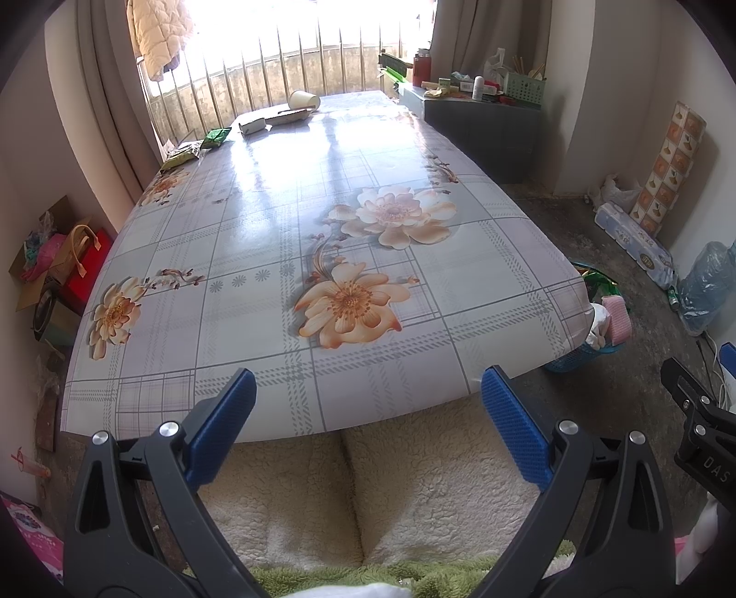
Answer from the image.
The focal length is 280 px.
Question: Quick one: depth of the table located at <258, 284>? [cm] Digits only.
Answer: 23.7

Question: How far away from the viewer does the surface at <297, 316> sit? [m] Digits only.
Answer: 0.216

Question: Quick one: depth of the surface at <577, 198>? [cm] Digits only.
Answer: 112.4

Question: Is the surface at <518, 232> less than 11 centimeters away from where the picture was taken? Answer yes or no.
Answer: No.

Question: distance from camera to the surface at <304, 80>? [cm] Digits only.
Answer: 164.7

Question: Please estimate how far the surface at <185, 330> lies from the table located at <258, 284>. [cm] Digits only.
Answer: 8.1

